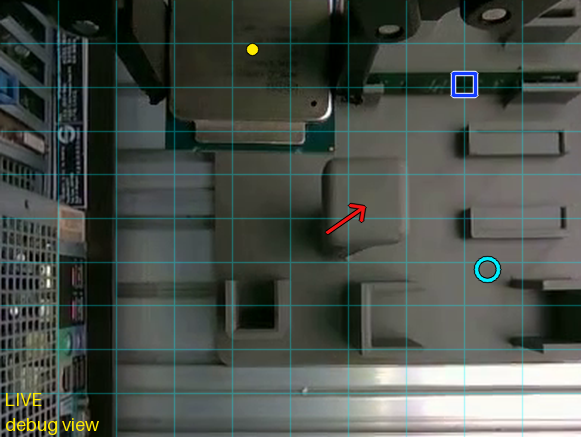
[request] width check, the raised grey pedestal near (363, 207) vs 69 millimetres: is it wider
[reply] No
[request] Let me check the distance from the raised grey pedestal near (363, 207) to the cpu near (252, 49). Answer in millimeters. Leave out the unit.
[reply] 68
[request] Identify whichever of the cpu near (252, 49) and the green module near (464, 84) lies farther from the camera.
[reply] green module
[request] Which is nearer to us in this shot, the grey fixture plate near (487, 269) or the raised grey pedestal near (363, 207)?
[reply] raised grey pedestal
